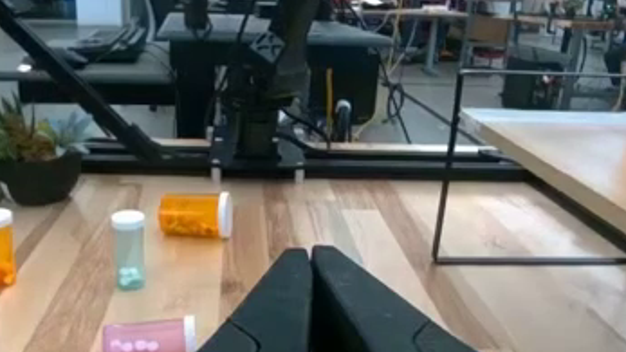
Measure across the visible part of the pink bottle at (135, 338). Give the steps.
Real size ≈ 6.8 cm
Edge pixels: (102, 341), (194, 335)
Apparent size = √((194 − 102)² + (341 − 335)²) = 92 px
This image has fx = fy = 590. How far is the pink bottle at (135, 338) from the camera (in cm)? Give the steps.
Depth = focal length × real size / apparent size = 590 × 6.8 / 92 = 43.6 cm
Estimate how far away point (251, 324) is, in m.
0.074
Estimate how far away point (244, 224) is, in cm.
63.9
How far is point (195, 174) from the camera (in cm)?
81.2
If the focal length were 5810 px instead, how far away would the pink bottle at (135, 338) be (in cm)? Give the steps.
Depth = focal length × real size / apparent size = 5810 × 6.8 / 92 = 429.4 cm
